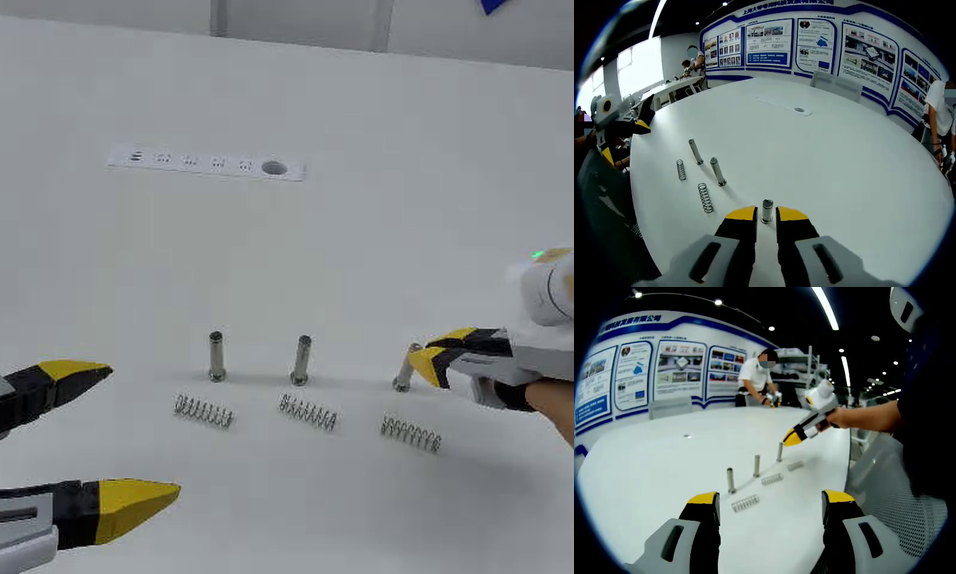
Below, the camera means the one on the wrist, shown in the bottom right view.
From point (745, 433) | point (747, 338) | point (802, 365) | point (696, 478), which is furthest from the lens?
point (802, 365)

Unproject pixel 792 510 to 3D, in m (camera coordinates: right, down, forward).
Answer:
(0.045, 0.143, 0.204)

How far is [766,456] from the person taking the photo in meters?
0.40

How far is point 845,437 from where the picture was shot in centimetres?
66.4

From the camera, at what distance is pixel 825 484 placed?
277mm

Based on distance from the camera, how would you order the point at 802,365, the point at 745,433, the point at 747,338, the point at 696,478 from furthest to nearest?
the point at 802,365 → the point at 747,338 → the point at 745,433 → the point at 696,478

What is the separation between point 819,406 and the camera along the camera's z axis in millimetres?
285

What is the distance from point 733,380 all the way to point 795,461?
8.646ft

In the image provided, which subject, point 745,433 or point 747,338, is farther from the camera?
point 747,338

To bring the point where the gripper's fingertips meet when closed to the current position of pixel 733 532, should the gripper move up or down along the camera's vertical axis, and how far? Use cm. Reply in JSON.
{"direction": "down", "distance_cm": 9.5}

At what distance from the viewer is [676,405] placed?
859 millimetres

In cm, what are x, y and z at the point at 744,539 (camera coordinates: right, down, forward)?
(-3.7, 15.8, 13.9)

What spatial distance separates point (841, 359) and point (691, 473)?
559.1 centimetres

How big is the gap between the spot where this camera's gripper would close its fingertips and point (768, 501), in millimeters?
130

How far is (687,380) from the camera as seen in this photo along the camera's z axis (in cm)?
173.0

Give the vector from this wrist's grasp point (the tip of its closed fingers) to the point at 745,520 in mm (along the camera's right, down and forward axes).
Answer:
(-42, 87, 61)

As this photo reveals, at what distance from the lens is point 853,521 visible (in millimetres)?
51

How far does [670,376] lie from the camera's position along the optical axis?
144.1cm

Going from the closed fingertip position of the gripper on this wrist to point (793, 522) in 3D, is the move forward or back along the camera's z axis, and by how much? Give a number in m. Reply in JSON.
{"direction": "forward", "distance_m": 0.062}

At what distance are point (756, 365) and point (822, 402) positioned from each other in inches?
54.87

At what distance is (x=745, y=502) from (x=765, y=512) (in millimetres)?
43

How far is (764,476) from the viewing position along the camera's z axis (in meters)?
0.30

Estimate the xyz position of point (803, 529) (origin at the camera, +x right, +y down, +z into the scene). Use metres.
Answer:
(0.059, 0.160, 0.160)

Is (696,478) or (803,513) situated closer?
(803,513)

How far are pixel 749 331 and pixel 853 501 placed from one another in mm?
3456

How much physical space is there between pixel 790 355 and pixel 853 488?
2727 millimetres

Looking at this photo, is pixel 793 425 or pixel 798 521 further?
pixel 793 425
